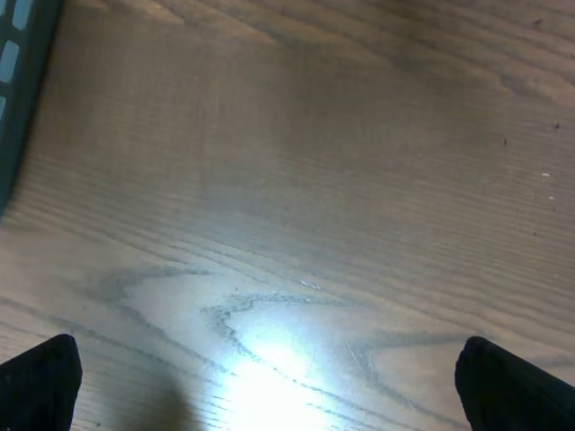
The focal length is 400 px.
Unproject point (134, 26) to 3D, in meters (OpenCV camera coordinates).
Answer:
(-0.117, -0.145, 0.296)

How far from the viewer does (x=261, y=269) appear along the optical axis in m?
0.306

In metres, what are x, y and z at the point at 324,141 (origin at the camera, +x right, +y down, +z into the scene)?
(0.027, -0.056, 0.300)

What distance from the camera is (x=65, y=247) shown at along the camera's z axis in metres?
0.306

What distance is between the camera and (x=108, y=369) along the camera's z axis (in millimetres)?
312

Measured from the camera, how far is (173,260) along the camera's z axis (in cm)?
30.6

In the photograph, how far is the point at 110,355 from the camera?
1.021 feet

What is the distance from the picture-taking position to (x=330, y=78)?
297mm

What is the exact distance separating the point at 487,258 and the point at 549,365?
0.095 metres

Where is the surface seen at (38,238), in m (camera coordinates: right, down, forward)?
(-0.200, 0.019, 0.306)

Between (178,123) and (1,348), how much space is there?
237 millimetres

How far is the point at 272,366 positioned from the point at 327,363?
43mm

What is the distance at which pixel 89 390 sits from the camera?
0.313 m

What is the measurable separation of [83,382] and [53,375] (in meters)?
0.273

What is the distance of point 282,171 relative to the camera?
302mm

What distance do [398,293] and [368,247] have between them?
43 mm

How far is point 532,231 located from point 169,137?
28.2 centimetres

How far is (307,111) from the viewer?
0.981 ft
